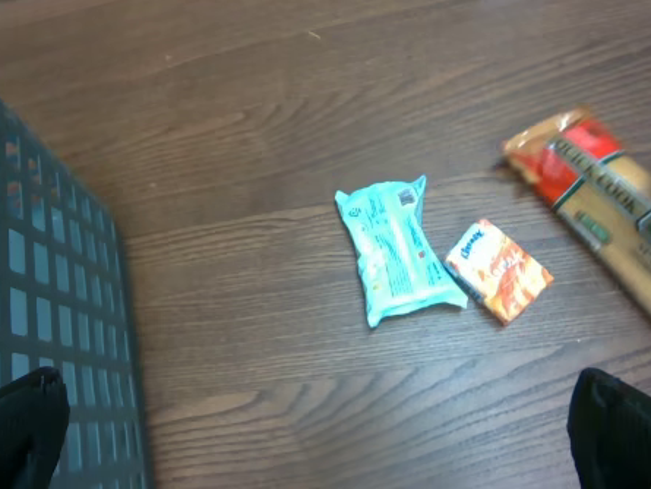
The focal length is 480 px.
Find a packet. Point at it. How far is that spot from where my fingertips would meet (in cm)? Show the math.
Where the fingertips would meet: at (305, 394), depth ≈ 9.5 cm
Packet: at (407, 281), depth ≈ 39.2 cm
Ahead = object depth − fingertip depth = 39.2 − 9.5 = 29.7 cm
Right of the fingertips ≈ 8.1 cm
Down from the fingertips ≈ 1.2 cm
Total distance = √(ahead² + right² + down²) = √(29.7² + 8.1² + 1.2²) = 30.8 cm
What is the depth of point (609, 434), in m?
0.080
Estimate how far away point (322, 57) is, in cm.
51.7
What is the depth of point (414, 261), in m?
0.396
